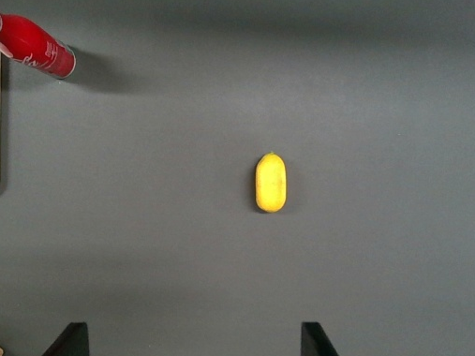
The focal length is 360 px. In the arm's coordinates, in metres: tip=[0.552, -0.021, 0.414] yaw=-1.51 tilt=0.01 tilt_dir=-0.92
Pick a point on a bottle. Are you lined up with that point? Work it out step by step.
Bottle: at (26, 39)
Where the gripper would land: (206, 206)
Error right in the picture: about -0.198 m
Error up in the picture: about 0.214 m
Picture right, in the arm's axes = (cos(yaw), sin(yaw)) = (cos(-1.51), sin(-1.51)) = (0.061, -0.998)
Picture up, in the arm's axes = (-sin(yaw), cos(yaw)) = (0.998, 0.061)
Move = error right * picture right + error up * picture up = -0.198 * (0.061, -0.998) + 0.214 * (0.998, 0.061) = (0.201, 0.211) m
Target = tip + move = (0.552, -0.021) + (0.201, 0.211) = (0.753, 0.190) m
Length of the move = sqrt(0.201^2 + 0.211^2) = 0.291 m
Lined up (within 0.02 m)? 0.291 >= 0.02, so no
